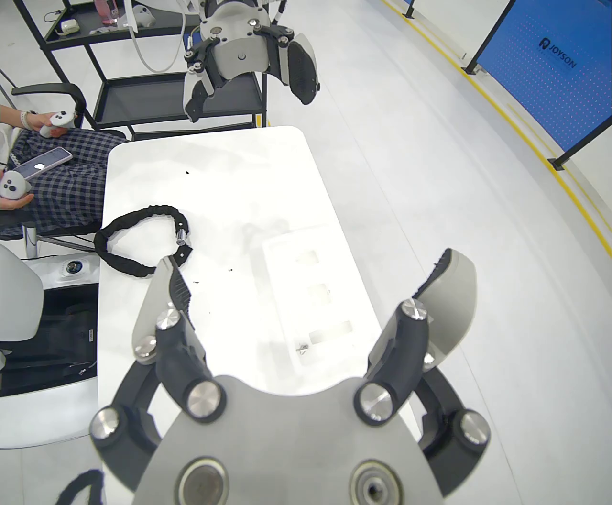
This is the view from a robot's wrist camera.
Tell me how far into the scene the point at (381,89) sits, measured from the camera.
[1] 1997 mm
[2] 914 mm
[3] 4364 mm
[1]
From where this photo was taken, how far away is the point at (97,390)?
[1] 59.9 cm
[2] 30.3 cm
[1]
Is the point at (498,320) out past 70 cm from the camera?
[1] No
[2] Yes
[2]
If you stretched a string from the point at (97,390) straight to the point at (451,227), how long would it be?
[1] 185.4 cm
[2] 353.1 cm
[1]
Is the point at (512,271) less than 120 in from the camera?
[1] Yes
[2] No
[1]
